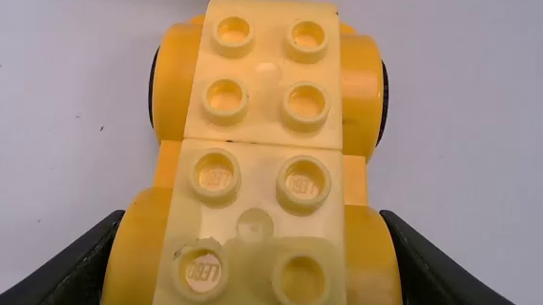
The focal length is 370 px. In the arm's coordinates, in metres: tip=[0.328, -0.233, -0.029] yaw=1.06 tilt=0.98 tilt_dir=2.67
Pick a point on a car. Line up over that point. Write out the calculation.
Car: at (266, 94)
Going straight down, the gripper lands at: (247, 232)
Gap right in the picture: about 0.006 m
Gap up in the picture: about 0.023 m
Picture right, in the arm's axes = (cos(yaw), sin(yaw)) = (cos(1.06), sin(1.06)) = (0.489, 0.872)
Picture up, in the arm's axes = (-sin(yaw), cos(yaw)) = (-0.872, 0.489)
Move = gap right * picture right + gap up * picture up = 0.006 * (0.489, 0.872) + 0.023 * (-0.872, 0.489) = (-0.017, 0.016) m
Target = tip + move = (0.328, -0.233) + (-0.017, 0.016) = (0.311, -0.217) m
Length of the move = sqrt((-0.017)^2 + 0.016^2) = 0.023 m
Lined up to begin with (within 0.02 m)? 0.023 >= 0.02, so no
